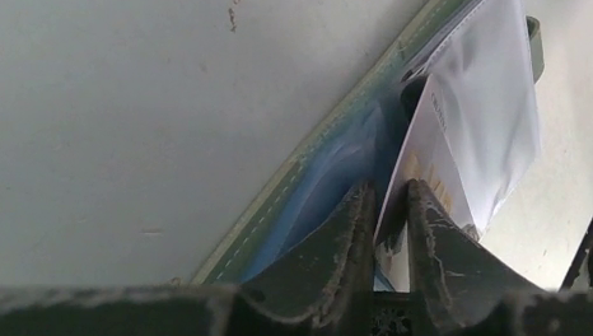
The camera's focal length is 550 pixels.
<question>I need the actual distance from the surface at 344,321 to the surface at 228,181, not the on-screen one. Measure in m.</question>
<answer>~0.056 metres</answer>
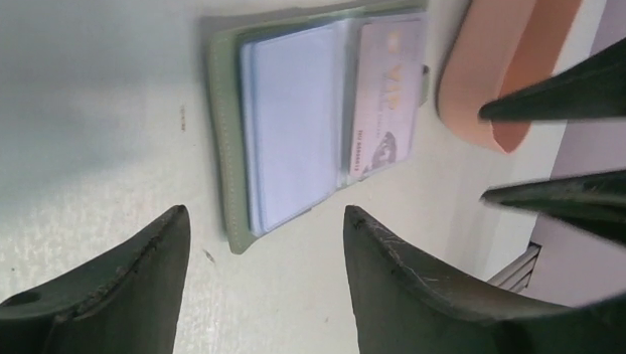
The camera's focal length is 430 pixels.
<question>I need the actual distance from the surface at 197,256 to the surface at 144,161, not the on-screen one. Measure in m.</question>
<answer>~0.058 metres</answer>
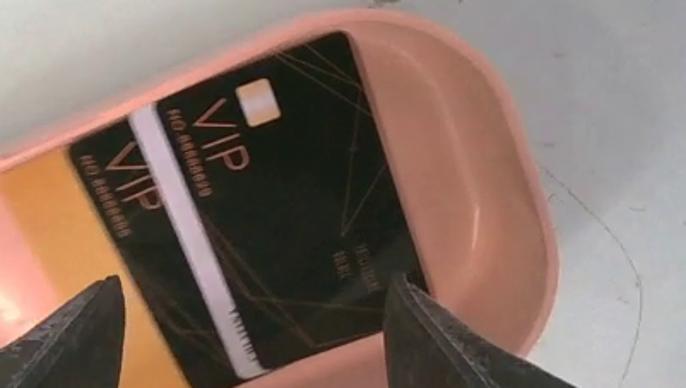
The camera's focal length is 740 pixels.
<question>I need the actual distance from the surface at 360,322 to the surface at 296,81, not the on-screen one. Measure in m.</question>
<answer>~0.072 metres</answer>
